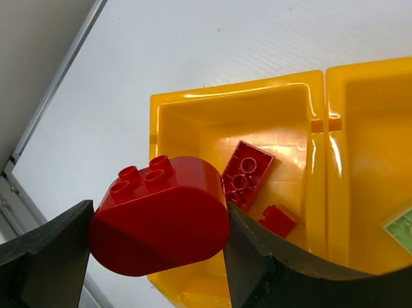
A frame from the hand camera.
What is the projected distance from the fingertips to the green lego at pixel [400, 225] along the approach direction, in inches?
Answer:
About 0.8 in, forward only.
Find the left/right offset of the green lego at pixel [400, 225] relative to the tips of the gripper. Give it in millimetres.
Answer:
160 mm right.
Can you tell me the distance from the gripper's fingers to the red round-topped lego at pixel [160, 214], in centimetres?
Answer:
My estimate: 3.1 cm.
